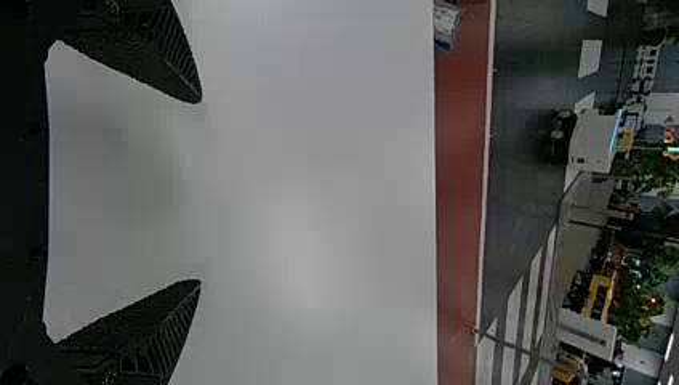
Question: Estimate how far the surface at column 599, row 193 lies from the surface at column 401, row 21 in the physical scene. Roughly is fine. Say it as you would aloud.
Answer: Nine hundred forty-six centimetres.

Question: Where along the depth axis is the surface at column 479, row 122, counting from the camera? Roughly is fine. Say it as you would aloud.
Answer: Two hundred sixty-one centimetres.

Question: Compute the depth of the surface at column 564, row 82 in camera coordinates. Roughly is fine. Say it as you would aloud.
Answer: Four hundred forty-eight centimetres.

Question: distance camera the surface at column 309, row 158
Roughly is fine. Say it as you would aloud.
Answer: Twenty-nine centimetres.

Question: For this image, determine the depth of the surface at column 386, row 236. Roughly is fine. Say it as you would aloud.
Answer: Forty centimetres.

Question: The surface at column 599, row 193 — depth? Roughly is fine. Say it as you would aloud.
Answer: Seven hundred eighty centimetres.

Question: Depth to the surface at column 494, row 124, please. Roughly is fine. Say it as you would aloud.
Answer: Two hundred eighty-three centimetres.

